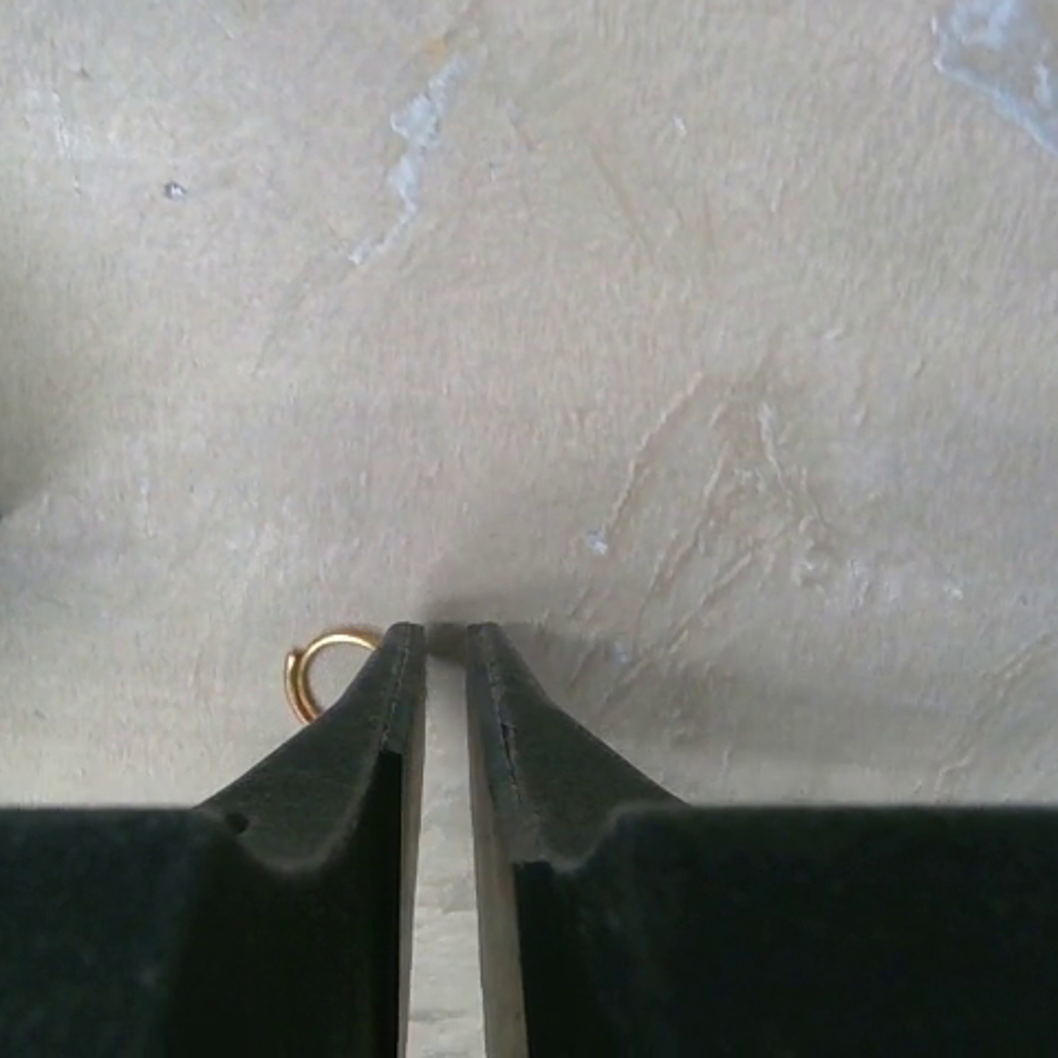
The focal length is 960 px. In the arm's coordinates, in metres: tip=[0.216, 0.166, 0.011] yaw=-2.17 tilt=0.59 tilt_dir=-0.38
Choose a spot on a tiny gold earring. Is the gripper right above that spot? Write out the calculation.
Tiny gold earring: at (329, 638)
Going straight down, the gripper lands at: (448, 629)
Gap right in the image ≈ -0.020 m
Gap up in the image ≈ -0.003 m
Image right, in the arm's axes = (cos(yaw), sin(yaw)) = (cos(-2.17), sin(-2.17)) = (-0.564, -0.826)
Image up, in the arm's axes = (-sin(yaw), cos(yaw)) = (0.826, -0.564)
Move = gap right * image right + gap up * image up = -0.020 * (-0.564, -0.826) + (-0.003) * (0.826, -0.564) = (0.009, 0.018) m
Target = tip + move = (0.216, 0.166) + (0.009, 0.018) = (0.225, 0.184) m
Distance to move = sqrt(0.009^2 + 0.018^2) = 0.02012 m
Lined up (within 0.02 m)? 0.02012 >= 0.02, so no
